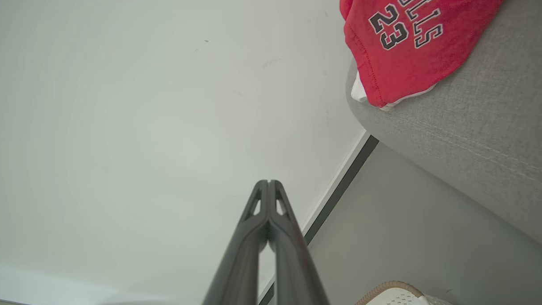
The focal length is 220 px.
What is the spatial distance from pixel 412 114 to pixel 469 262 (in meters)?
0.370

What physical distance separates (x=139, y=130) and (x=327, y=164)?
579 mm

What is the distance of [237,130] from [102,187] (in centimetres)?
46.2

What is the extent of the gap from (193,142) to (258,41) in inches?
12.87

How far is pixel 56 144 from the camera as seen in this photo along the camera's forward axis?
1.957 feet

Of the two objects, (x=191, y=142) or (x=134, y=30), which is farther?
(x=191, y=142)

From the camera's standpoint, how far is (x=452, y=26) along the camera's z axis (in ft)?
0.543

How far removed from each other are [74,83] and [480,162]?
2.611 ft

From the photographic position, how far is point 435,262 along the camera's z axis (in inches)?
17.18

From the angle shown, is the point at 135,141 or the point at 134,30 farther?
the point at 135,141

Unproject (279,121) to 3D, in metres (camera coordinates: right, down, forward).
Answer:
(0.024, -0.091, 0.650)

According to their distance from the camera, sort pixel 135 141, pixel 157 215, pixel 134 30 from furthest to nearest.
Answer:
1. pixel 157 215
2. pixel 135 141
3. pixel 134 30

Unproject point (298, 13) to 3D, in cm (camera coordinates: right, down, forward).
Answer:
(6.6, -34.0, 55.6)

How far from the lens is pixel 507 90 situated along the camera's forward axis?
0.147 meters

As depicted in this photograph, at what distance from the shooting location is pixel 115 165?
2.097ft

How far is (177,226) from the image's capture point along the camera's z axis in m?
0.744

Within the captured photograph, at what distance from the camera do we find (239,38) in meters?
0.560

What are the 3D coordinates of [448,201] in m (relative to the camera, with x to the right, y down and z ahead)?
(0.397, 0.109, 0.465)

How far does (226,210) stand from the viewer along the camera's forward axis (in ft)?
2.438

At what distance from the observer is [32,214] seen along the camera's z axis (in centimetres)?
66.1

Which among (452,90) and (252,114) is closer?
(452,90)

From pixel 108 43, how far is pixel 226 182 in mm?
471

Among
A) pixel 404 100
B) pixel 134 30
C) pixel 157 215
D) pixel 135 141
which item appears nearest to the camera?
pixel 404 100
